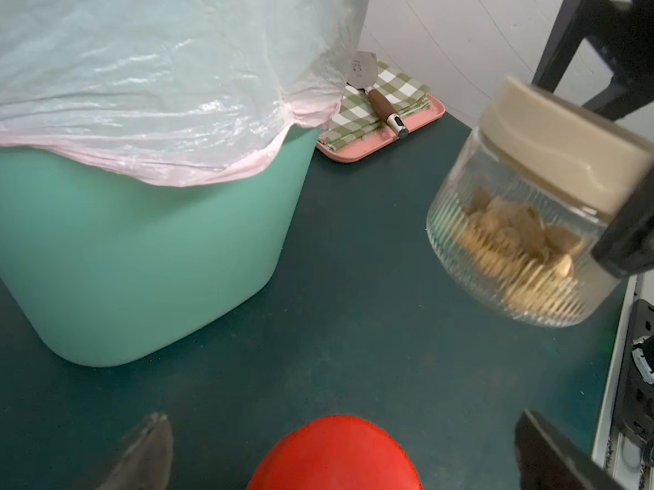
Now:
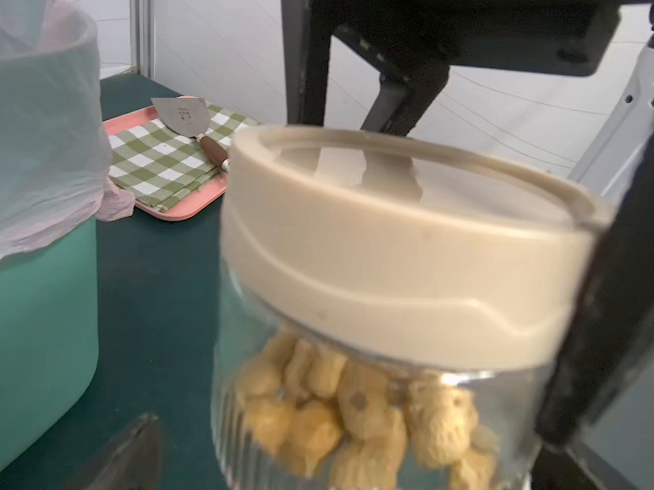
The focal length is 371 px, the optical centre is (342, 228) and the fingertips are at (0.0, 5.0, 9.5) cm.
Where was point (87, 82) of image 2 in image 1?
out of view
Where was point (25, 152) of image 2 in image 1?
[321, 35]
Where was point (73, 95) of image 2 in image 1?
out of view
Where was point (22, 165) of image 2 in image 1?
[318, 46]
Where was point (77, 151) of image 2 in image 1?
[345, 48]
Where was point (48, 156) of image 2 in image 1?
[332, 44]
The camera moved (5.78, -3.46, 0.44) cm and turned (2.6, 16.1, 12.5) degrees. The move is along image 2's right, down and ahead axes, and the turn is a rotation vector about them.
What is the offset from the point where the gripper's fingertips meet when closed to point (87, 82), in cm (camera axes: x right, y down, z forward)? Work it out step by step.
Match in image 1: out of view, so can't triangulate
Estimated depth ≈ 16.8 cm
Right of the camera ≈ -11.6 cm
Down from the camera ≈ -6.2 cm
Offset = (right, down, depth) - fingertips = (-11.6, -6.2, 16.8) - (0.0, 5.0, 9.5) = (-11.6, -11.2, 7.3) cm
Would the fingertips close on that exact spot? no
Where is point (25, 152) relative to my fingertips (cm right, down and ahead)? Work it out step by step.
Match in image 1: (321, 35)
Lens distortion: small
With the camera's turn undone = (321, 35) rotated by (-2.6, -16.1, -12.5) degrees = (171, 64)
Disparity in x = 171 - 25 = 146 px
Pixels from centre = 171 - 342 = -171 px
Depth = (focal length · move right - pixels from centre · move ahead) / disparity = (371 · 5.78 - (-171) · 0.44) / 146 = (2144.38 - (-75.24)) / 146 = 2219.62 / 146 = 15.2 cm
Right of the camera ≈ -13.1 cm
Down from the camera ≈ -2.9 cm
Offset = (right, down, depth) - fingertips = (-13.1, -2.9, 15.2) - (0.0, 5.0, 9.5) = (-13.1, -7.9, 5.7) cm
Would the fingertips close on that exact spot? no
